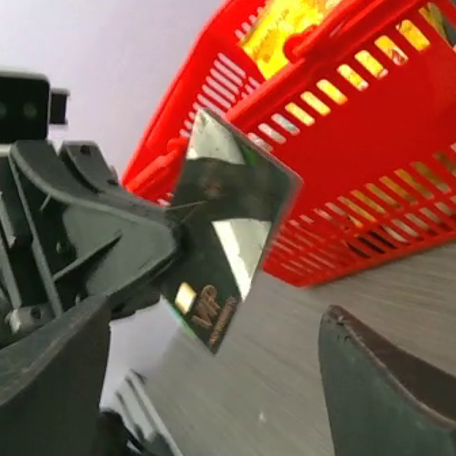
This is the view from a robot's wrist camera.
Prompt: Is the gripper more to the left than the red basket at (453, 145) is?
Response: yes

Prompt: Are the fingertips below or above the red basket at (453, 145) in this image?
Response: In the image, the fingertips are below the red basket at (453, 145).

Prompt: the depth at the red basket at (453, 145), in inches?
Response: The red basket at (453, 145) appears at a camera distance of 14.4 in.

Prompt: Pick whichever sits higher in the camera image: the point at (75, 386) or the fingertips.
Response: The fingertips are higher in the camera image.

